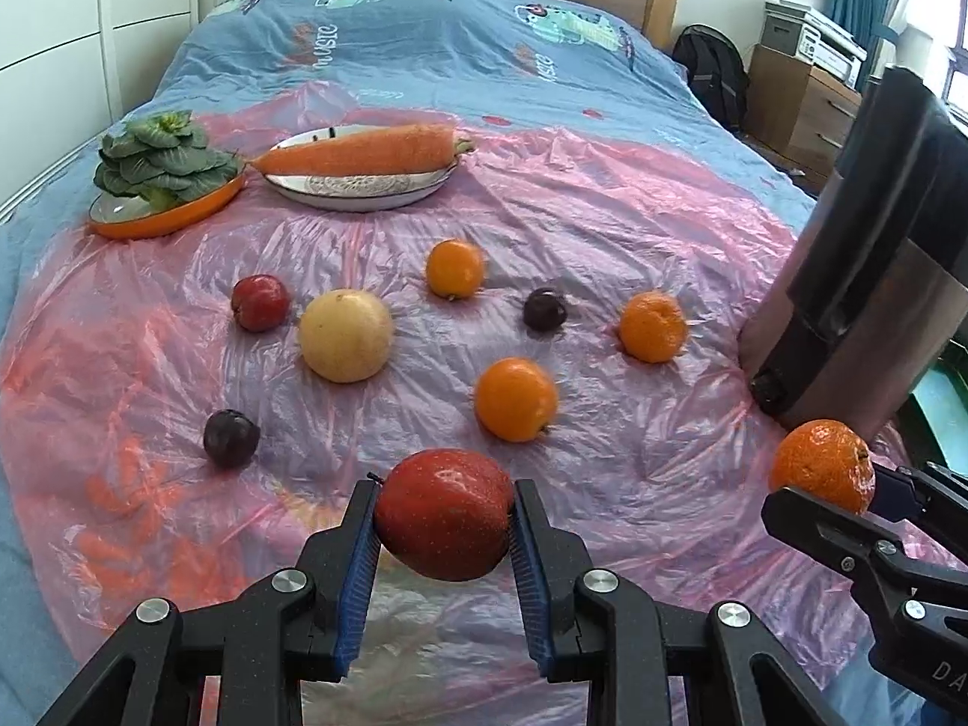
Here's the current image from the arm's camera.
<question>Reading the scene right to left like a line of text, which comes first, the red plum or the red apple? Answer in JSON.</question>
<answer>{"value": "the red apple"}</answer>
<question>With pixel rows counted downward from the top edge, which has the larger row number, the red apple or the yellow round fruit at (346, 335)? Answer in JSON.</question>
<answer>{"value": "the red apple"}</answer>
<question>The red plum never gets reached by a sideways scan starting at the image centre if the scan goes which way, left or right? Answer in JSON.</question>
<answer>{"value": "right"}</answer>
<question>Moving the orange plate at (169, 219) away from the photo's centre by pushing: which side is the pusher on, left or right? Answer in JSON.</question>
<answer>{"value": "right"}</answer>
